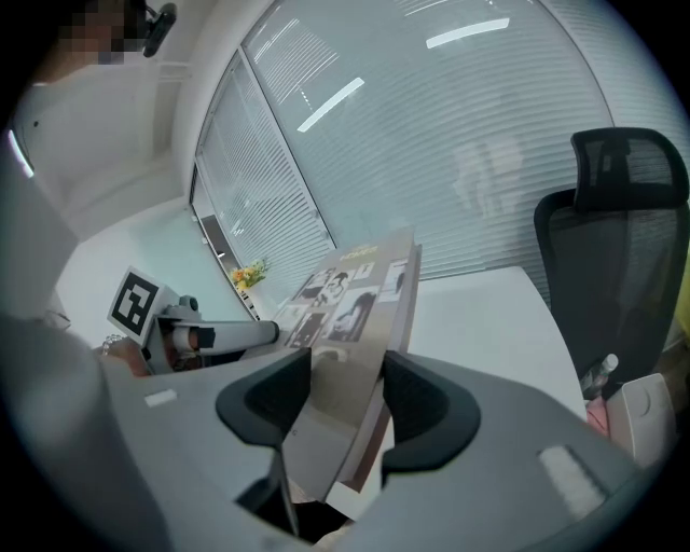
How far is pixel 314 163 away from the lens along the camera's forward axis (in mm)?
553

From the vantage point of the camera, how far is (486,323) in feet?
0.90

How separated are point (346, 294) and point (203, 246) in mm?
2526

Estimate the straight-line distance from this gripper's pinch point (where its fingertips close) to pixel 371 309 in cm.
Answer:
3.6

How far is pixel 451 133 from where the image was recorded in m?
0.31

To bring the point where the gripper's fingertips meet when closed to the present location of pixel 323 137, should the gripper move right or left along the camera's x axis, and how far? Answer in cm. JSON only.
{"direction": "left", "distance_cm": 7.5}

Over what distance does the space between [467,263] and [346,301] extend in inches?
19.65

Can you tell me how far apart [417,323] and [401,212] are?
13.36 inches

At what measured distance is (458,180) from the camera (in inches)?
14.18

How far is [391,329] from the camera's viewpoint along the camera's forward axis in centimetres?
10.1

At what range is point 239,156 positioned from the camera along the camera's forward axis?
732mm

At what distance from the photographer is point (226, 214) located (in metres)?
1.08

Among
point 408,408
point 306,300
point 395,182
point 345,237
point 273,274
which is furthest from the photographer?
point 273,274

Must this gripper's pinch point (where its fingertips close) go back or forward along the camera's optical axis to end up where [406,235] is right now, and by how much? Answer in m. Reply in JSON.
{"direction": "forward", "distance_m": 0.052}

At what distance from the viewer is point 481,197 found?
1.138 feet

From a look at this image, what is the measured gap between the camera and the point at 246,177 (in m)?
0.78

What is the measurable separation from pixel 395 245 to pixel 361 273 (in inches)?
1.75

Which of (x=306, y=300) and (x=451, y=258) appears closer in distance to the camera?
(x=306, y=300)

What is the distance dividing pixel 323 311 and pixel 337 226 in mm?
546

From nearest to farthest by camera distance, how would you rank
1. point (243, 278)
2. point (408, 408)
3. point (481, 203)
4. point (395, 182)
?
point (408, 408), point (481, 203), point (395, 182), point (243, 278)

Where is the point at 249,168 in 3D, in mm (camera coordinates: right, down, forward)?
(-538, -564, 735)

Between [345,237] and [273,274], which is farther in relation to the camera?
[273,274]

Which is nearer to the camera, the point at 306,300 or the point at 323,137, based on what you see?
the point at 306,300

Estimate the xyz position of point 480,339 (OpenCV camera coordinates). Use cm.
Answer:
(26.4, 13.6, 25.5)

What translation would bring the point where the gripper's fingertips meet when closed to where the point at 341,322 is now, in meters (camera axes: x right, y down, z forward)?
(0.003, -0.013, 0.013)

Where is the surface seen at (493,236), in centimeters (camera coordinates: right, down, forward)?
(42.3, -9.8, 37.2)

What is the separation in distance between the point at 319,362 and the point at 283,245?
34.07 inches
